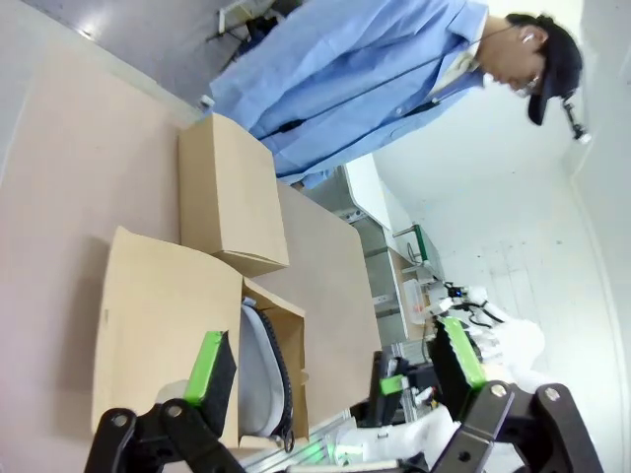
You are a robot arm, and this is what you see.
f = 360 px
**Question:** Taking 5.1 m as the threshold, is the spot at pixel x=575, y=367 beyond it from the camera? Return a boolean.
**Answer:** False

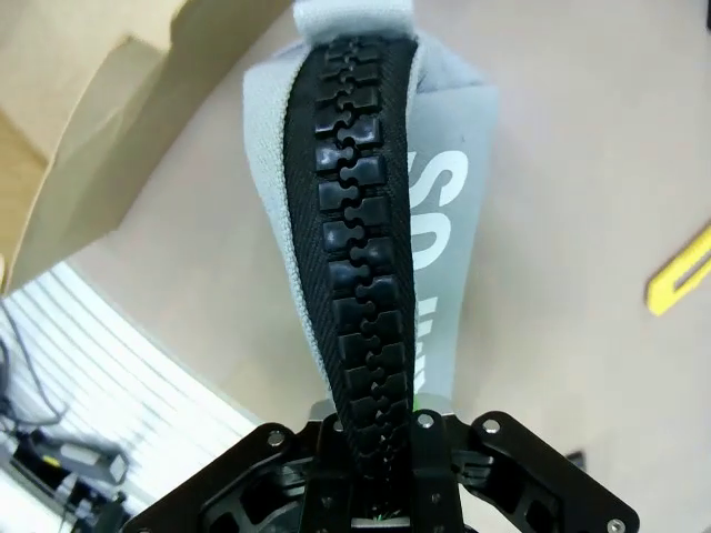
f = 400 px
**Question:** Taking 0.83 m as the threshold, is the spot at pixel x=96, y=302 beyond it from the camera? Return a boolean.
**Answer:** False

